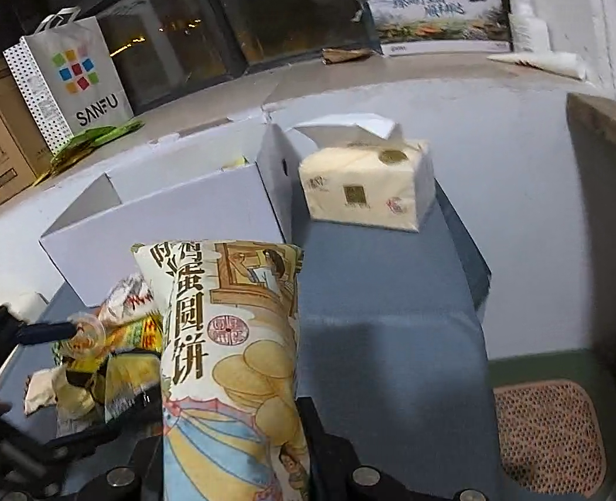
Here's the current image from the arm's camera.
**Question:** Give the pixel coordinates of an open white box.
**Answer:** [176, 216]

**Question:** I need the actual distance from the surface at [499, 172] to the surface at [366, 86], not the on-screen one. (in millimetres)
**Answer:** 237 mm

**Question:** Locate a tissue pack and estimate the distance from the camera (millimetres).
**Answer:** [370, 186], 371 mm

**Question:** Work out whether the tall egg-biscuit bag or the surface at [54, 33] is the more distant one.
**Answer:** the surface at [54, 33]

**Question:** Give a pixel on the SANFU bag, and its distance along the optical axis in millimetres.
**Answer:** [71, 81], 775 mm

